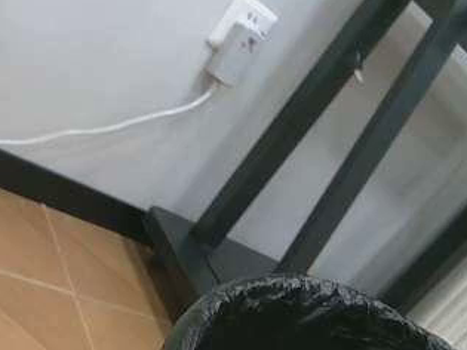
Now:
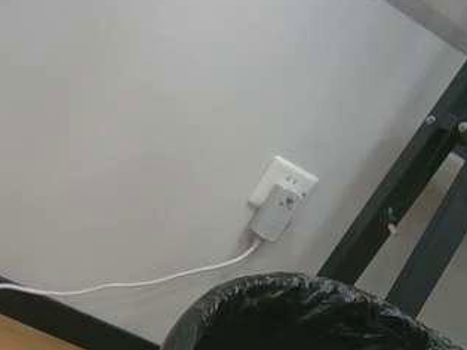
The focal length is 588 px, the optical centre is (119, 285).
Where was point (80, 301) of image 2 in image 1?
[32, 151]
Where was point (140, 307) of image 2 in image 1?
[90, 156]
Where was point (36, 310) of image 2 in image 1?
out of view
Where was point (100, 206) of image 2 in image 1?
[52, 43]
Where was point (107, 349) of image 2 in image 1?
[56, 200]
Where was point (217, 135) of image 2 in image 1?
out of view
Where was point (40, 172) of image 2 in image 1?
out of view
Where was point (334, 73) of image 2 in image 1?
out of view
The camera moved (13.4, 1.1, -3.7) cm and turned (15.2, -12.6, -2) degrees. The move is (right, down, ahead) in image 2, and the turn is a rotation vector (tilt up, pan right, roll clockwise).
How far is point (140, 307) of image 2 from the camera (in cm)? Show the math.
Same point in image 1: (90, 156)
Lens distortion: small
Corrected for the turn = (90, 156) rotated by (-15.2, 12.6, 2) degrees = (222, 315)
Shift in x = 222 − 140 = 82 px
Pixels from centre = 222 − 119 = 103 px
Depth = (focal length × move right − pixels from centre × move ahead) / shift = (588 × 13.4 − 103 × (-3.7)) / 82 = (7879.2 − (-381.1)) / 82 = 8260.3 / 82 = 100.7 cm
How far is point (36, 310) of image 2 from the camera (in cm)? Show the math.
Same point in image 1: out of view, so can't triangulate
Depth by eye ≈ 97.8 cm
